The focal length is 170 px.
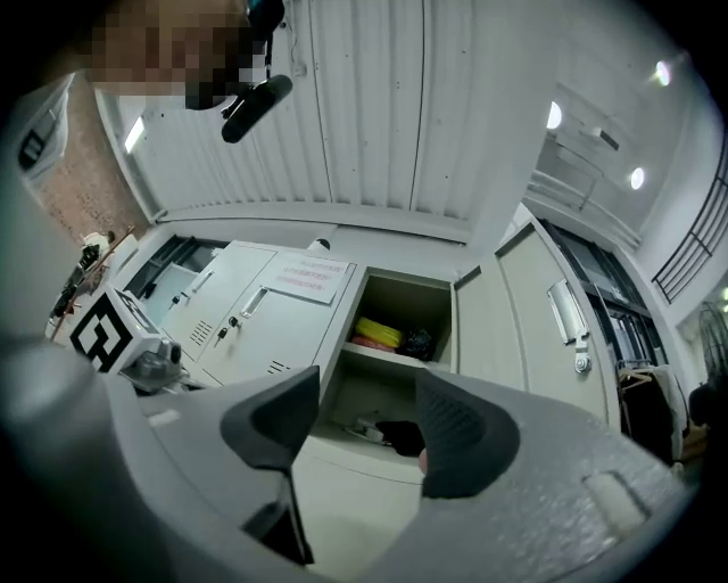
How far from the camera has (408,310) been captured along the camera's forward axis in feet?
1.86

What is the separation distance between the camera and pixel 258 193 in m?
1.51

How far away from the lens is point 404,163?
41.03 inches

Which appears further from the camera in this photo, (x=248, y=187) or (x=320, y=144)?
(x=248, y=187)

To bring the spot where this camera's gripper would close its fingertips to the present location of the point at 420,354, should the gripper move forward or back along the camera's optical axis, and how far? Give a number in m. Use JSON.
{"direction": "forward", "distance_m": 0.246}

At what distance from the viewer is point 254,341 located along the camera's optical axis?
338mm

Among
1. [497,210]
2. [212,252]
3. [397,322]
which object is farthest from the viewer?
[212,252]

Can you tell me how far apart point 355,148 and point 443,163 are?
0.63m

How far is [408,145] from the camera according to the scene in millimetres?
942

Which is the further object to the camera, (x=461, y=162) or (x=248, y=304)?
(x=461, y=162)

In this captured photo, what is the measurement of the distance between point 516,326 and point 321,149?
5.035ft

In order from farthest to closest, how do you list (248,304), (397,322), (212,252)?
(212,252) → (397,322) → (248,304)

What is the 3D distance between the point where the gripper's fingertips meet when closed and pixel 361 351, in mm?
286

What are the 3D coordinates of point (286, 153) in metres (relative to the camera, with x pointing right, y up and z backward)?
(-0.667, 1.117, -1.158)

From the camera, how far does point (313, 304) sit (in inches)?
15.71

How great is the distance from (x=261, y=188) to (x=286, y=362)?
6.120 ft

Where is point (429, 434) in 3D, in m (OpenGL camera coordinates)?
(0.035, -0.082, -0.073)

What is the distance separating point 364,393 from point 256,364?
1.367 ft

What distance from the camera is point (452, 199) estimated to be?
3.677 ft

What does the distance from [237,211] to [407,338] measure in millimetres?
2223

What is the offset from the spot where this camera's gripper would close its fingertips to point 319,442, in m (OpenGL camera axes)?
(-0.071, -0.216, -0.120)

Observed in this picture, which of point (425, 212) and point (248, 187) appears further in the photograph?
point (248, 187)

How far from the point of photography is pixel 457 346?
31.8 centimetres

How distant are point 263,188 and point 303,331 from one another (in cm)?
178.6

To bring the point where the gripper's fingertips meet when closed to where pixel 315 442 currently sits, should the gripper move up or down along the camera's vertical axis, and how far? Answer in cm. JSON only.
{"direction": "down", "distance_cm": 21.3}

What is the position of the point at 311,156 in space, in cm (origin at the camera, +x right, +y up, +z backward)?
(-43.4, 103.7, -115.5)

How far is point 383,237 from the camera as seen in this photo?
1.28 m
